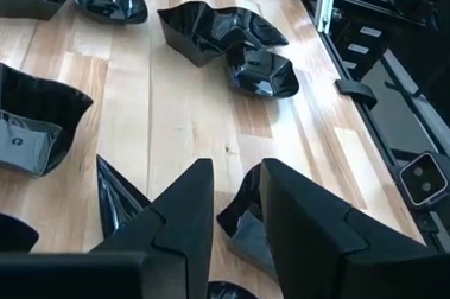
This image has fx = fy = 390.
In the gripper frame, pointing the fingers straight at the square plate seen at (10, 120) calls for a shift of 0.169 m left and 0.058 m down.
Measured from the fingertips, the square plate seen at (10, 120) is 0.263 m away.
